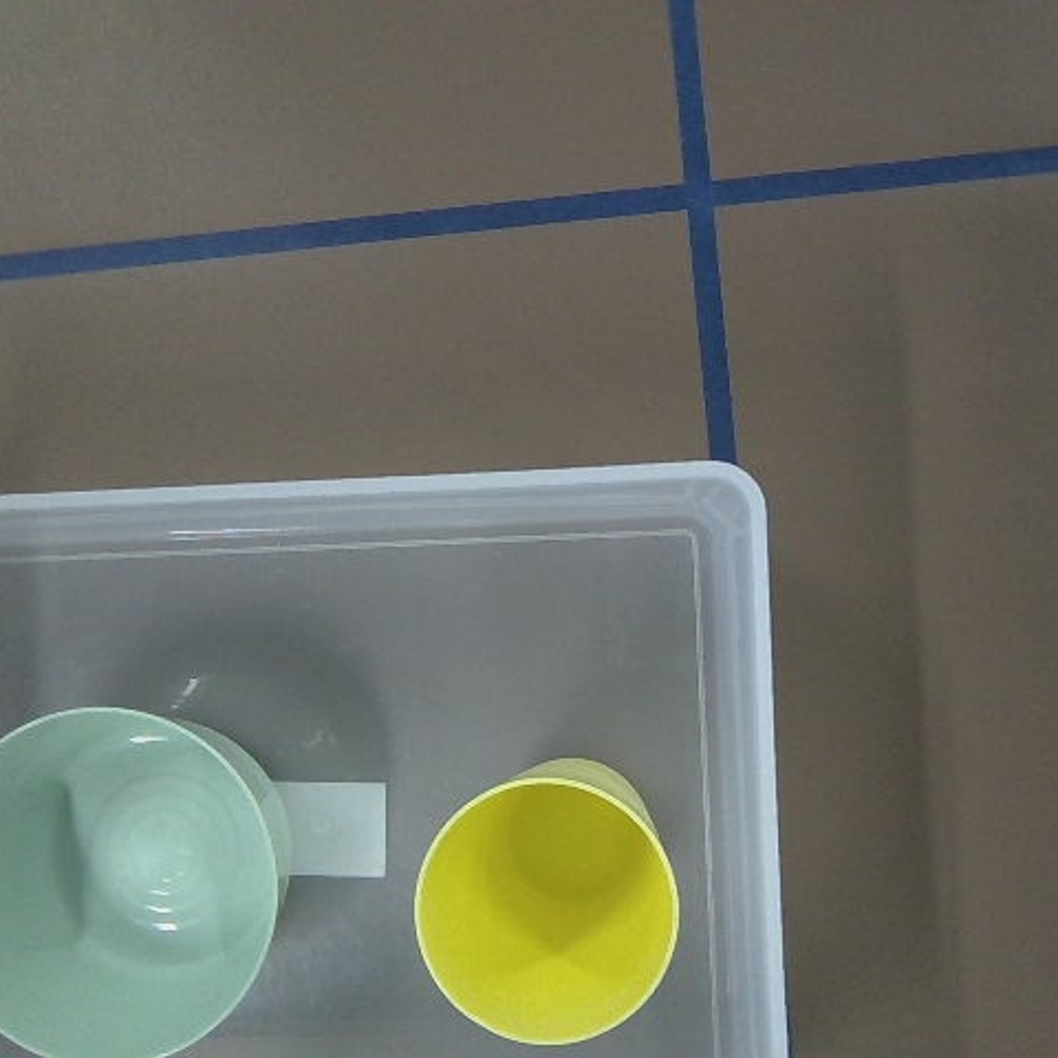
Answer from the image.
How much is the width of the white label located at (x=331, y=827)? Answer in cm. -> 3.6cm
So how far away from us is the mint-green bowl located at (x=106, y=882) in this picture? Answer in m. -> 0.376m
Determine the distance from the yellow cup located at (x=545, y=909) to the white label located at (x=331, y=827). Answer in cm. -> 8.7cm
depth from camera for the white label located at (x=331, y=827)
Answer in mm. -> 382mm
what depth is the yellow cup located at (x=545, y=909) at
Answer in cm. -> 36.2cm
